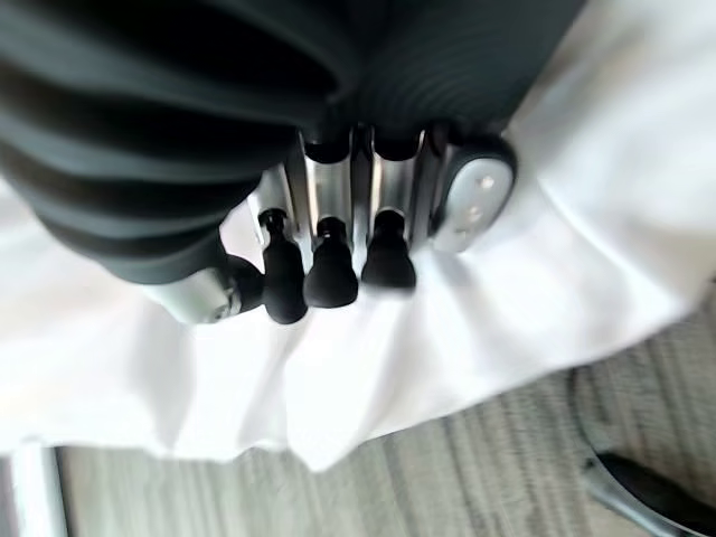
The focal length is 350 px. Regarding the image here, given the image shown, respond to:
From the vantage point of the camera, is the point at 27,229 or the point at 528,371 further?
the point at 27,229

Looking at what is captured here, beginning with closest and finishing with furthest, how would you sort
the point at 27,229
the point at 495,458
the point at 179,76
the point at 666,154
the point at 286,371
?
1. the point at 179,76
2. the point at 666,154
3. the point at 286,371
4. the point at 27,229
5. the point at 495,458

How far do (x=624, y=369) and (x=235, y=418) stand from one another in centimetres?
39.0

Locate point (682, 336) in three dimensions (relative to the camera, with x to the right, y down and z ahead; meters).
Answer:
(0.321, 0.048, 0.331)

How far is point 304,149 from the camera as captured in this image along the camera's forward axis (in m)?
0.065

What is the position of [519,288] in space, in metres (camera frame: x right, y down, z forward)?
(0.048, 0.001, 0.096)

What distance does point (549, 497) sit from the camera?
398mm

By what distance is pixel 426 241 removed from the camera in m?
0.082

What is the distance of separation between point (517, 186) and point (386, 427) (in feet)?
0.319

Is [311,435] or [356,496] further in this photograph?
[356,496]

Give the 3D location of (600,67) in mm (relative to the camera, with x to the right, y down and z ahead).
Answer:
(48, -41, 66)

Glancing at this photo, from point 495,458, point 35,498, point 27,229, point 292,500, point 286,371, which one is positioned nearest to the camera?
point 286,371

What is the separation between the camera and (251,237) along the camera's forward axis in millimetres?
97

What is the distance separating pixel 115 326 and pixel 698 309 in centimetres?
45.7

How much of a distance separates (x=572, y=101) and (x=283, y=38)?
0.191 feet

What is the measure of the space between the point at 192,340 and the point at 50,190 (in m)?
0.108

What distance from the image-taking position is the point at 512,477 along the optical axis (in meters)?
0.415

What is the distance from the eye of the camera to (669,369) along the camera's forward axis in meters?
0.338

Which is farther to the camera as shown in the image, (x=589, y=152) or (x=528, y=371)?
(x=528, y=371)

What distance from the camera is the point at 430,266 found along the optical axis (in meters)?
0.096

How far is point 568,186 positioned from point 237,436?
0.476ft

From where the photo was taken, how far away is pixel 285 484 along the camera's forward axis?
1.944 feet

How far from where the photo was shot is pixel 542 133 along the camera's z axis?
0.074m
